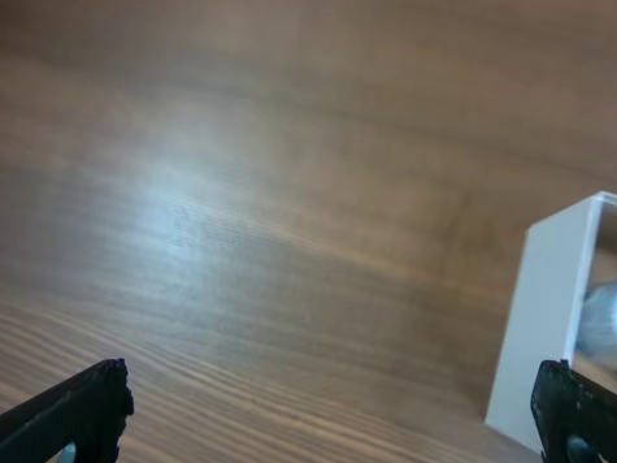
Operator: Which is nearer to us in this shot, the box wall @ column 554, row 324 or the point at column 238, row 414?
[A] the point at column 238, row 414 [B] the box wall @ column 554, row 324
Robot: B
Operator: I want the one farther from the camera, the point at column 185, row 388 or the point at column 1, row 82.
[A] the point at column 185, row 388 [B] the point at column 1, row 82
Robot: B
Operator: Which has more distance from the camera: the point at column 589, row 364 or the point at column 13, row 69?
[A] the point at column 589, row 364 [B] the point at column 13, row 69
Robot: B
Operator: The point at column 457, row 34 closer than 70 cm to the lens?
[A] Yes [B] No
Robot: A
Operator: Estimate the camera's range to the point at column 490, row 225.
[A] 39 cm [B] 63 cm
Robot: A
Operator: Distance between the point at column 589, row 364 and the box wall @ column 554, row 324 please
[A] 11 cm [B] 22 cm
Robot: A
